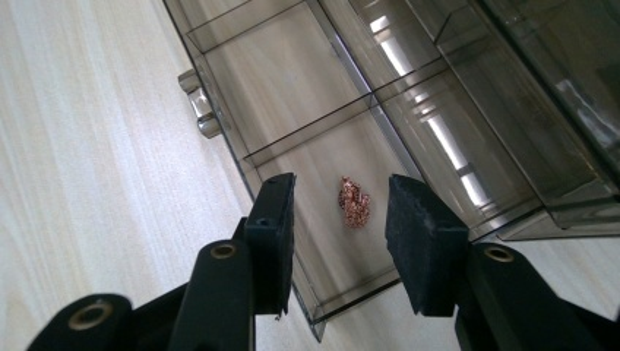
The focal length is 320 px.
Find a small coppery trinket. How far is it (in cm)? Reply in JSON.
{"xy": [354, 201], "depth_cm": 14.4}
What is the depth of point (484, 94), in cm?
11.3
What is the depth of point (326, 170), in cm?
15.6
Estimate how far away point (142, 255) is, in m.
0.154
